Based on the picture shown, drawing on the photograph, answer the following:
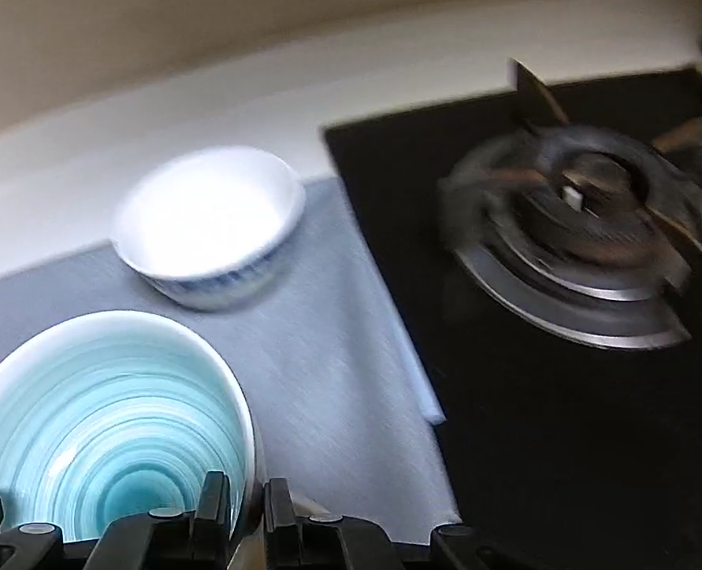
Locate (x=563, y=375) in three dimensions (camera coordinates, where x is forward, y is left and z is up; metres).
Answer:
(0.315, -0.121, -0.047)

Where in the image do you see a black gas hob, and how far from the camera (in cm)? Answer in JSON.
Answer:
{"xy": [608, 232], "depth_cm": 33.1}

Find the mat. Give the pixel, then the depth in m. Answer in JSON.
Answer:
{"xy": [332, 375], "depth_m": 0.329}

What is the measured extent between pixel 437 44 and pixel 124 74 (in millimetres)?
300

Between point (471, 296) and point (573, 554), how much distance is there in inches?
6.51

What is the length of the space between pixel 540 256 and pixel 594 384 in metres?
0.090

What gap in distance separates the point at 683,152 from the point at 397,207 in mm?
218

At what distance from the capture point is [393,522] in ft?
0.871

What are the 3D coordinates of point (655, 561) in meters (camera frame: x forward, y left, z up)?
(0.240, -0.156, -0.127)

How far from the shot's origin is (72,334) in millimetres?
178

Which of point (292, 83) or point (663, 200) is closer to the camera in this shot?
point (663, 200)

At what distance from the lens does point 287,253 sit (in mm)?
359

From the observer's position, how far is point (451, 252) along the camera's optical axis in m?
0.384

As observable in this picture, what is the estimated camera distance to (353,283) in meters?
0.355

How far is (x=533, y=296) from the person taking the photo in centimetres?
34.9

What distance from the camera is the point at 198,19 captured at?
48.8 centimetres

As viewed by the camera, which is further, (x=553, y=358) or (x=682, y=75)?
(x=682, y=75)

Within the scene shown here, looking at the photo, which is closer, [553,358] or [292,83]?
[553,358]

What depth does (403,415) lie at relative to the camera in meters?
0.294
